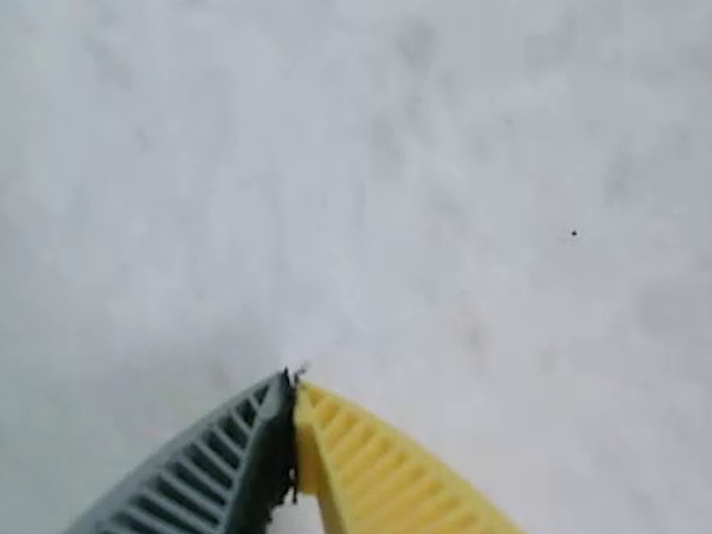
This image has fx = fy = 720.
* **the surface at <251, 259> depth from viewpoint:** 0.16 metres
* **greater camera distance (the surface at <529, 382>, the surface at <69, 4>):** The surface at <69, 4>
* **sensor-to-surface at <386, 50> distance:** 0.17 metres
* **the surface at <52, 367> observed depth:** 0.16 metres
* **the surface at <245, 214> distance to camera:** 0.17 metres
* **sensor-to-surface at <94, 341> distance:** 0.16 metres
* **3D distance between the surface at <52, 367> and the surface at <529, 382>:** 0.11 metres
